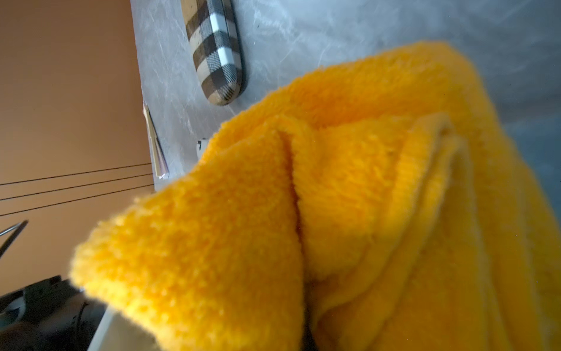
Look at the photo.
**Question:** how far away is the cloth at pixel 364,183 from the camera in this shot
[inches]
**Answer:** ~2.5 inches

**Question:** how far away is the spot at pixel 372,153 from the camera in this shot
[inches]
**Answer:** ~2.5 inches

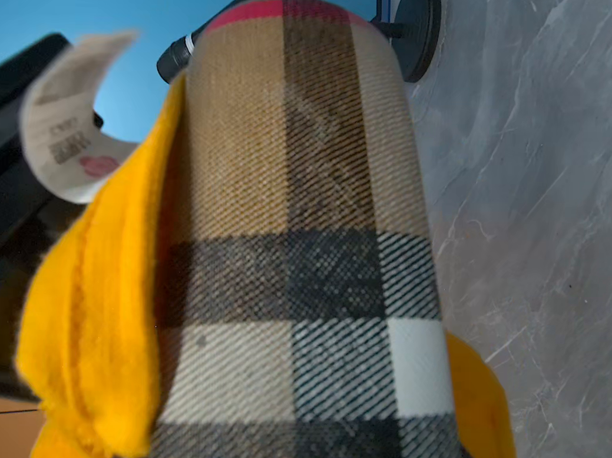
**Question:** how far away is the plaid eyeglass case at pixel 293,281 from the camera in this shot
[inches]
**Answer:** ~2.7 inches

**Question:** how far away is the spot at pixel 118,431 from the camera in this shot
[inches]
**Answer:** ~2.7 inches

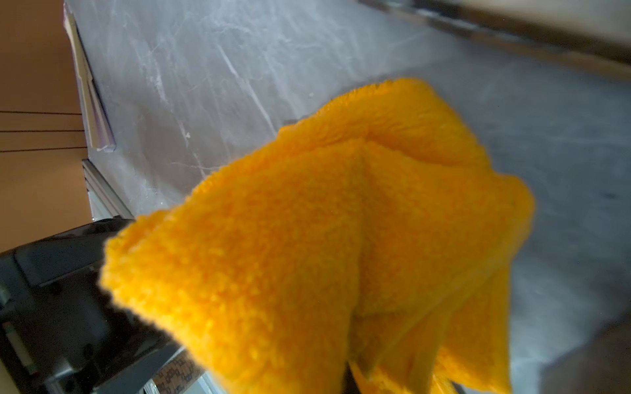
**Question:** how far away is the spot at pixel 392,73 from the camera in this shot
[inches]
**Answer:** ~4.2 inches

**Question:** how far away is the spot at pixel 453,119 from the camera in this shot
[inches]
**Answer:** ~3.5 inches

